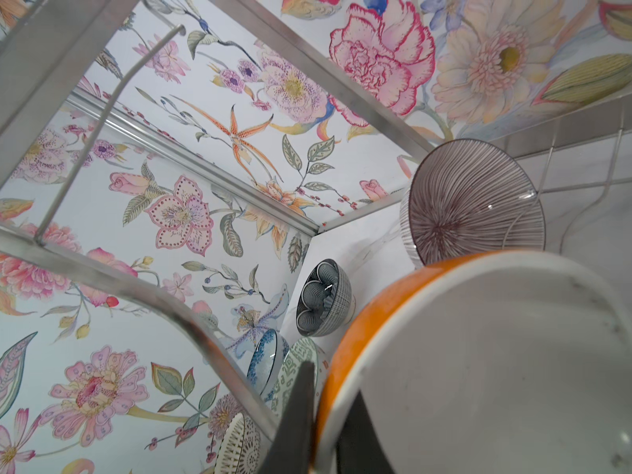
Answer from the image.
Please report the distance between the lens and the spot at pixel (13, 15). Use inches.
16.9 in.
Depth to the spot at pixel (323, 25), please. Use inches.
It's about 11.4 in away.
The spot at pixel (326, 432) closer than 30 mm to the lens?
No.
